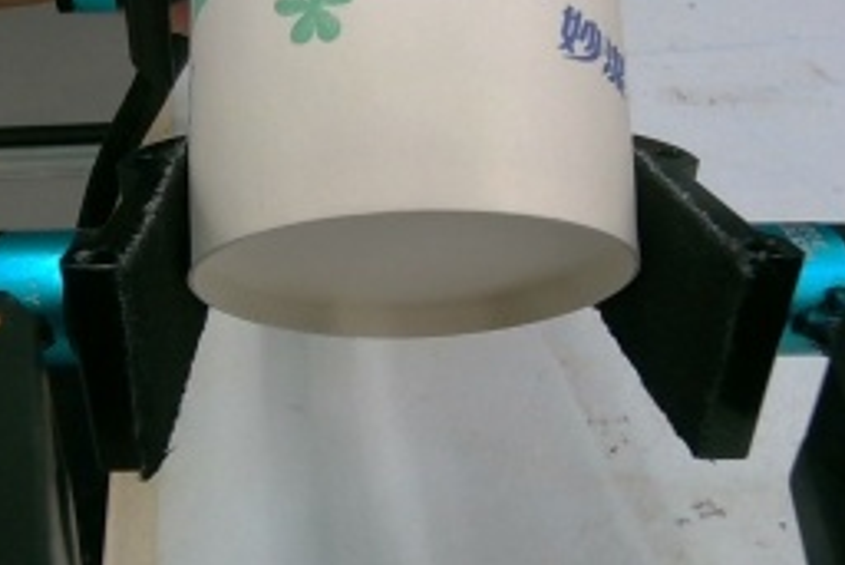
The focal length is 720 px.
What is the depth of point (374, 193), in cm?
7.0
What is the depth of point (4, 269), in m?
0.079
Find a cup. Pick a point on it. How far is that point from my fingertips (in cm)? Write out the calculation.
Where the fingertips would meet: pixel (399, 269), depth: about 11.2 cm
Cup: pixel (410, 80), depth: about 7.3 cm
Ahead = object depth - fingertip depth = 7.3 - 11.2 = -3.9 cm
Right of the fingertips: about -0.2 cm
Down from the fingertips: about -2.1 cm
Distance = sqrt(ahead^2 + right^2 + down^2) = sqrt((-3.9)^2 + (-0.2)^2 + (-2.1)^2) = 4.4 cm
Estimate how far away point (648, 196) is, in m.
0.090
